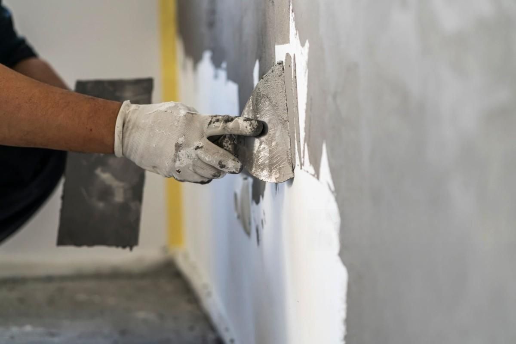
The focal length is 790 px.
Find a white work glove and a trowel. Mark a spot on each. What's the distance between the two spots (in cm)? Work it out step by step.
White work glove: pixel (178, 141), depth: about 100.0 cm
Trowel: pixel (274, 132), depth: about 97.2 cm
Gap across the image: about 12.1 cm
Depth gap = 100.0 - 97.2 = 2.8 cm
Distance = sqrt(gap across the image^2 + depth gap^2) = sqrt(12.1^2 + 2.8^2) = 12.4 cm
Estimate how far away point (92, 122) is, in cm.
100.7
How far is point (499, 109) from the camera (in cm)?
61.9
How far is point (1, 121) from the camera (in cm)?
98.7
